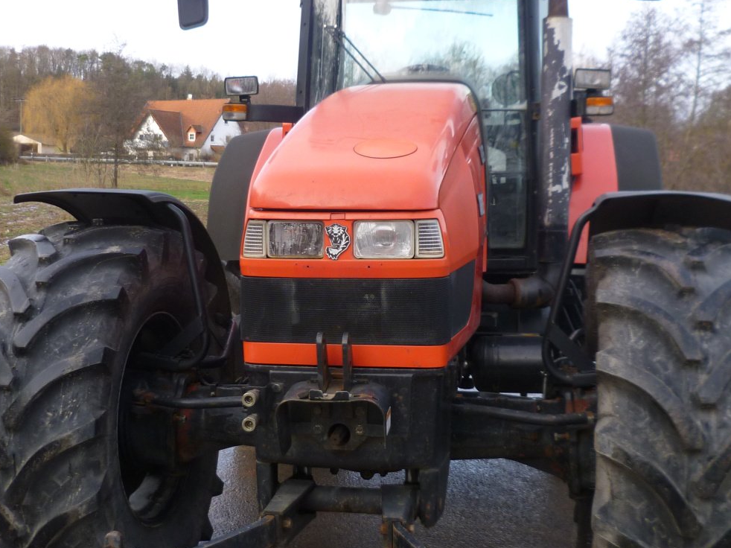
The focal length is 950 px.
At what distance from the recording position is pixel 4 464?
9.34 feet

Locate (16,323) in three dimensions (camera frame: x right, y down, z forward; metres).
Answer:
(-1.11, 0.16, 2.99)

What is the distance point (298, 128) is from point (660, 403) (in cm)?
151

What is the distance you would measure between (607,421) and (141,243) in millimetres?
1692

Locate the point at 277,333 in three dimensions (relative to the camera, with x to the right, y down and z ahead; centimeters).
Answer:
(-27, 18, 290)

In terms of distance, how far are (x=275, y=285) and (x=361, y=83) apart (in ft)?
5.31

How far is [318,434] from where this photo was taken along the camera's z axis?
2.86m

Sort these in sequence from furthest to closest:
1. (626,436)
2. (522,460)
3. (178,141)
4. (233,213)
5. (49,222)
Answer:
(178,141) → (49,222) → (233,213) → (522,460) → (626,436)

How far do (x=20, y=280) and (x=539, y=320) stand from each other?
2.09m

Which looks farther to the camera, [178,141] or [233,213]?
[178,141]

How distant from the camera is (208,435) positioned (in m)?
3.34

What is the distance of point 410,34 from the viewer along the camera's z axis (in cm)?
419

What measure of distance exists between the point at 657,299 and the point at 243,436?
142 centimetres

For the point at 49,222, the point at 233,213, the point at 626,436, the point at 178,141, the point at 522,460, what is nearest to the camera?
the point at 626,436

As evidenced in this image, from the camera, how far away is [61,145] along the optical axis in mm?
30611

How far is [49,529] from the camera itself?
9.34 feet

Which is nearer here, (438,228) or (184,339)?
(438,228)

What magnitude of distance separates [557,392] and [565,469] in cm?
27

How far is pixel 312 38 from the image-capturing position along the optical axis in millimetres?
4338

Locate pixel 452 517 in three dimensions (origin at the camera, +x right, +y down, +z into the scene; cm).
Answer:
(41, 115, 451)

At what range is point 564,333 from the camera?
3.39 meters

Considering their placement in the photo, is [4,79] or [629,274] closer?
[629,274]

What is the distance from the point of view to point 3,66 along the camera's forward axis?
240 feet
